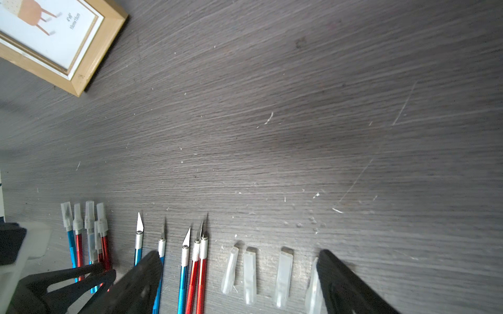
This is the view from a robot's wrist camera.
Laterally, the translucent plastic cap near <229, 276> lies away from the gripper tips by 1.5 cm to the left.
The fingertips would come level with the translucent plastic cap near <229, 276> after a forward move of 4.6 cm.
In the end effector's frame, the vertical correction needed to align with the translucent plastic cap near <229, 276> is 9.0 cm down.
